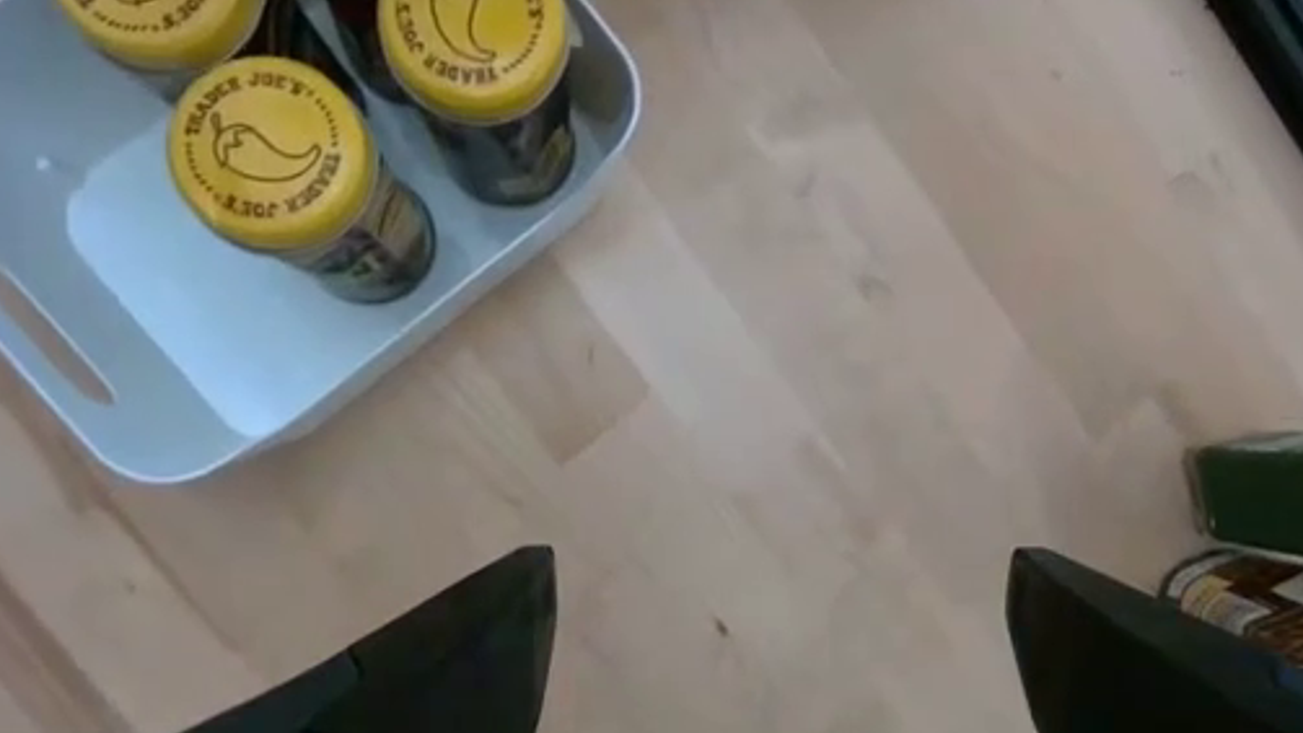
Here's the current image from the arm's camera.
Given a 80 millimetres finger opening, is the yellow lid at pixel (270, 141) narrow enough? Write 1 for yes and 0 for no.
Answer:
1
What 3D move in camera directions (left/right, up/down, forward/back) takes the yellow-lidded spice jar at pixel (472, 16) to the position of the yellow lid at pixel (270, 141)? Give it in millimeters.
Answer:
Left 49 millimetres, then down 35 millimetres, then back 7 millimetres.
